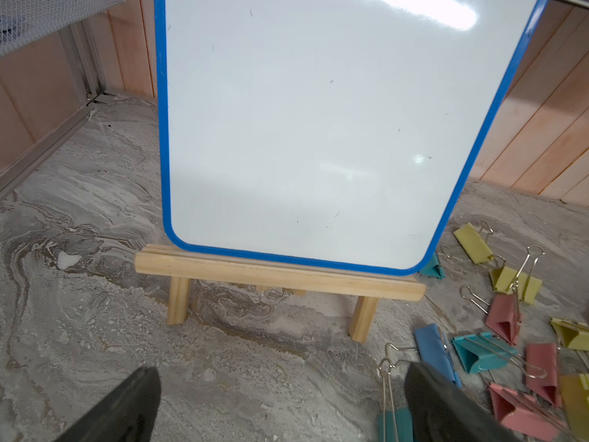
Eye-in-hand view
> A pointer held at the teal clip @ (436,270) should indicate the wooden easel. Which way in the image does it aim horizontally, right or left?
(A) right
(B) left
(B) left
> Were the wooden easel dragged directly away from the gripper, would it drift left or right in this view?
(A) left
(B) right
(A) left
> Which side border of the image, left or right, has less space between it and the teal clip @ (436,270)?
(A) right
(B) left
(A) right
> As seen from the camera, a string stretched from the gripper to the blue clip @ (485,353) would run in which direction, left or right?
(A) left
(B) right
(B) right
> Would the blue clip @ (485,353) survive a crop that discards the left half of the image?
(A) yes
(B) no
(A) yes
